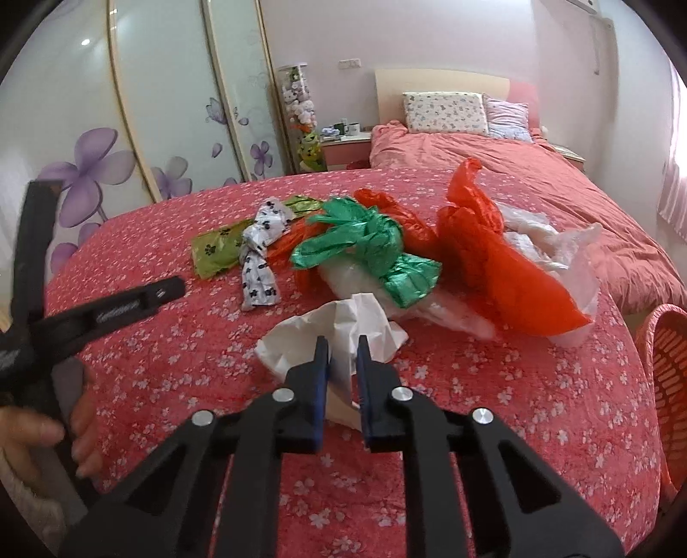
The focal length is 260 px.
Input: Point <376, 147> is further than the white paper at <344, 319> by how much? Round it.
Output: 1.5 meters, approximately.
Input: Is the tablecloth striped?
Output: No, the tablecloth has a floral pattern.
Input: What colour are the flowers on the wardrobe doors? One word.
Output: Purple
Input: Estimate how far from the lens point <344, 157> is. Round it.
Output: Point <344, 157> sits about 1.9 meters away.
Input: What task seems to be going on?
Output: Picking up crumpled bags and paper
